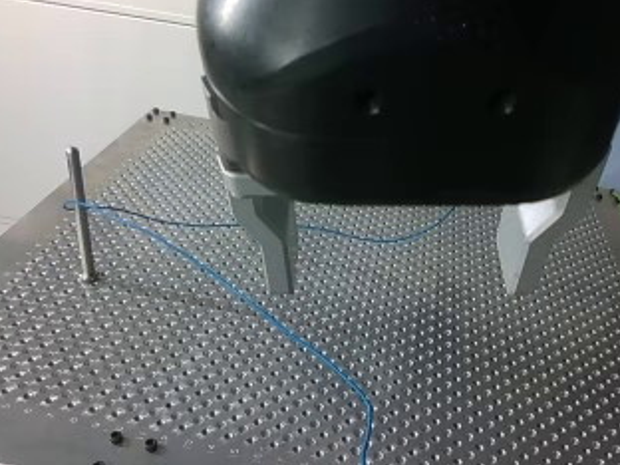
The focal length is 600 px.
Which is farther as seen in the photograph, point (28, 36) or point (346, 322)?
point (28, 36)

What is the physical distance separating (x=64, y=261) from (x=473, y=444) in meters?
0.488

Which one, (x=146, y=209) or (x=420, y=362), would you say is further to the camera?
(x=146, y=209)

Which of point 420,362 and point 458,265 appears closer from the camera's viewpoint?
point 420,362

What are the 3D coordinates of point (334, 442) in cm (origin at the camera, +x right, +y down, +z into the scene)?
(2.2, 18.4, 52.5)

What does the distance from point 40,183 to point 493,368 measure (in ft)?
5.208

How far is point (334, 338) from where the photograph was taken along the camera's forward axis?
638mm

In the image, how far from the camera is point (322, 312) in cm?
67.2

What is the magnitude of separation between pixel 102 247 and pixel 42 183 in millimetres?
1228

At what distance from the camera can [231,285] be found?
0.687 metres

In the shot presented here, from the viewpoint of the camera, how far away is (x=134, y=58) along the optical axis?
1574mm

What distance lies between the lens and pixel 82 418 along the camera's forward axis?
529mm

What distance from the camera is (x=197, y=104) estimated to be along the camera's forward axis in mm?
1608

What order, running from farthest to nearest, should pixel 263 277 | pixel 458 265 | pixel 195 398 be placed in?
pixel 458 265
pixel 263 277
pixel 195 398

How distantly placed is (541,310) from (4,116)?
5.142 ft

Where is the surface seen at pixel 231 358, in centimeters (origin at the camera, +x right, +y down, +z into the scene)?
(-7.7, 12.5, 60.2)

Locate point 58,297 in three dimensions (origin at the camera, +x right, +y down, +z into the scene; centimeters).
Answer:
(-26.3, 6.8, 65.8)

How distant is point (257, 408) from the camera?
21.68 inches

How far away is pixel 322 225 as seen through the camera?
0.826 metres

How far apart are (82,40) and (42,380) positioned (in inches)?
48.18

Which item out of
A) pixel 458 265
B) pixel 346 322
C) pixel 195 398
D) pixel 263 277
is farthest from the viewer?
pixel 458 265

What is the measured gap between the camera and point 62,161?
5.843 ft

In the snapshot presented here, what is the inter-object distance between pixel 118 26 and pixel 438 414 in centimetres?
132.3
